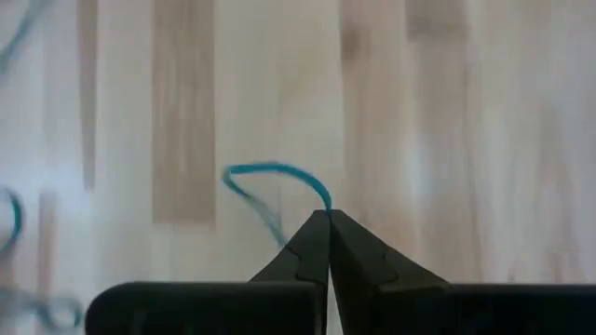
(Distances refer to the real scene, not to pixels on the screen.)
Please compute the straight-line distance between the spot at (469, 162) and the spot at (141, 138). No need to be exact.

approx. 9in

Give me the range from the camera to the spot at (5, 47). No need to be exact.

approx. 9in

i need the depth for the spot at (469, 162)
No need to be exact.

approx. 7in

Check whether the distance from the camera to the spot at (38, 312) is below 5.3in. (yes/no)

no

